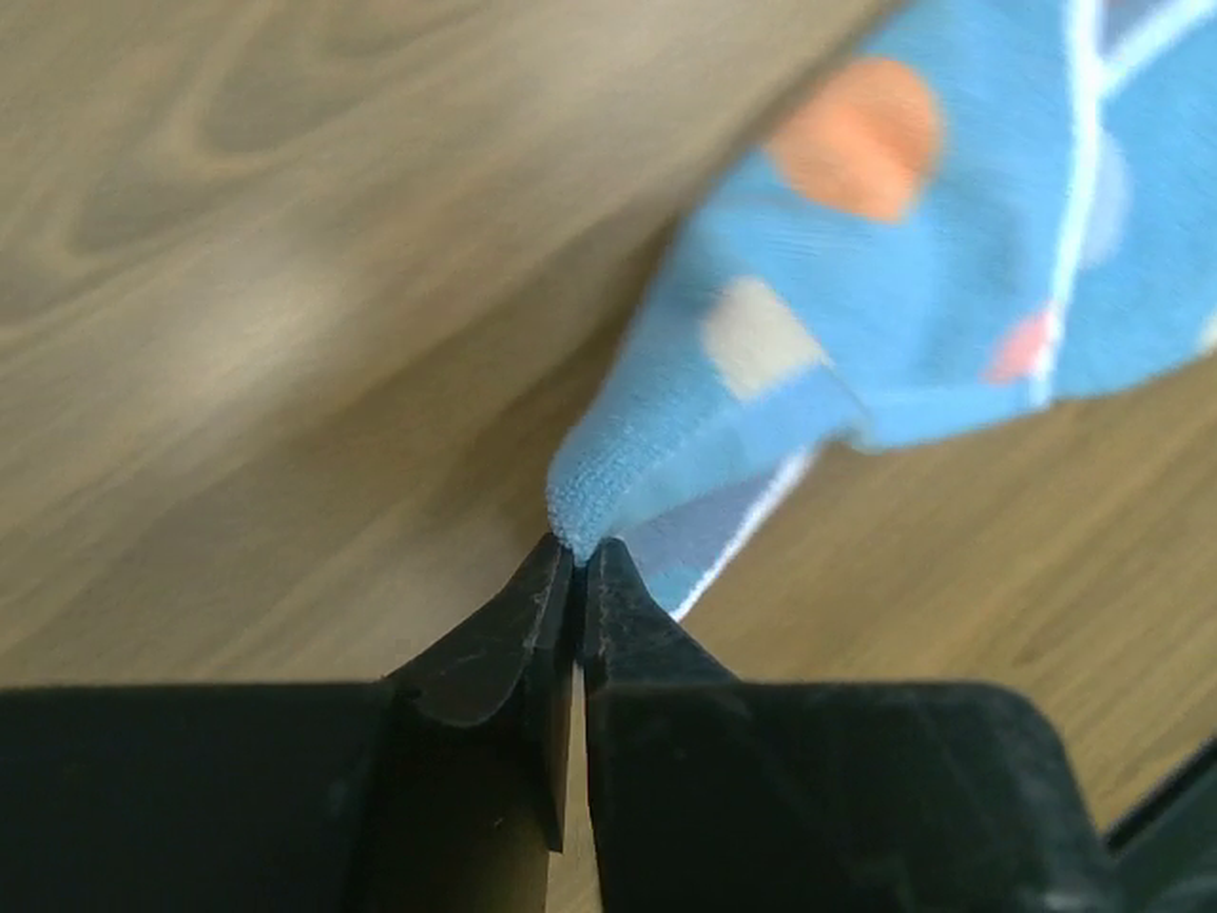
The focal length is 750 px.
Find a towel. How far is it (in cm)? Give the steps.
Pixel: (970, 238)
Opposite edges: (804, 103), (968, 431)
Apparent size = √((968 − 804)² + (431 − 103)²) = 367 px
Actual size ≈ 10.7 cm
Depth = focal length × actual size / apparent size = 750 × 10.7 / 367 = 21.9 cm
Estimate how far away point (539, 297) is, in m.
0.190
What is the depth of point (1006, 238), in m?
0.206
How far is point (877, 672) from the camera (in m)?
0.254
